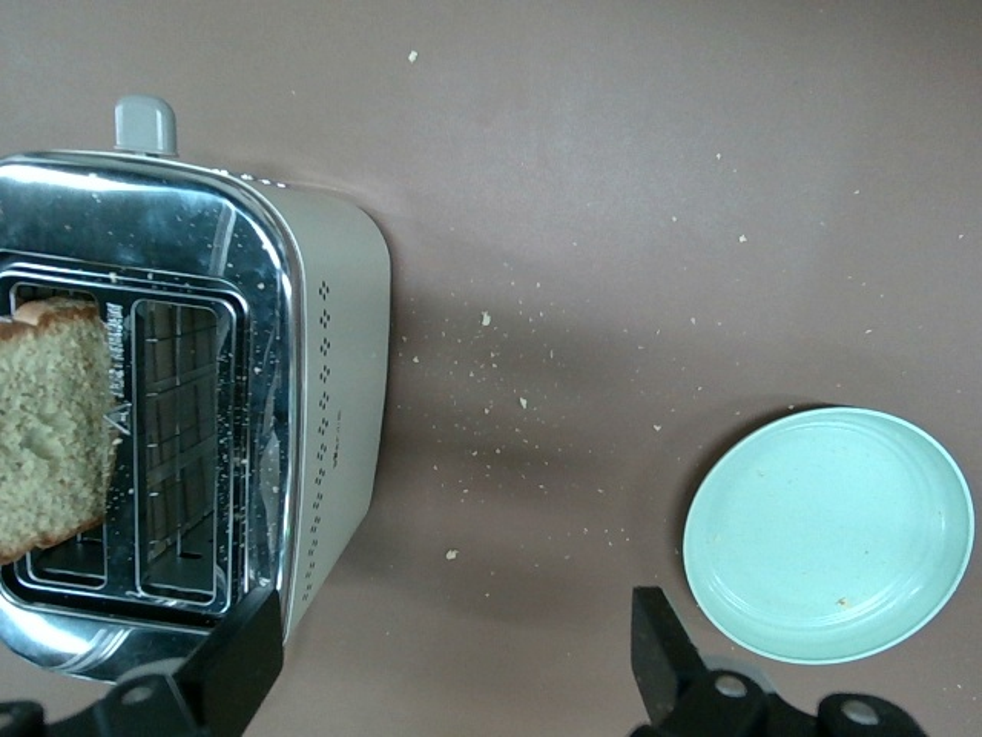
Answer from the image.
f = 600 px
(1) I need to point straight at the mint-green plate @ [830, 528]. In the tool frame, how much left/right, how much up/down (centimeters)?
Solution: To center the mint-green plate @ [830, 528] on the tool axis, the gripper moves 25.7 centimeters to the right and 7.5 centimeters down.
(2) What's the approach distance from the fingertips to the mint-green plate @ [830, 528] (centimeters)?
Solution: About 26.7 centimeters along the axis.
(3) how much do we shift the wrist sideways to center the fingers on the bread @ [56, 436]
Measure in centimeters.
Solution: Just about 18.0 centimeters to the left.
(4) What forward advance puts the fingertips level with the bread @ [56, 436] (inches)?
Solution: 3.6 inches from the fingertips.
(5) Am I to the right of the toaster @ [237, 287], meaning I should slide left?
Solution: Yep
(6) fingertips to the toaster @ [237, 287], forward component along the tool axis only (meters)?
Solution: It's 0.082 meters.
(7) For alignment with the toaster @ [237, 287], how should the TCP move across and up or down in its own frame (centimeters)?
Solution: The alignment correction needed for the toaster @ [237, 287] in the gripper frame is 9.4 centimeters to the left and 9.0 centimeters up.
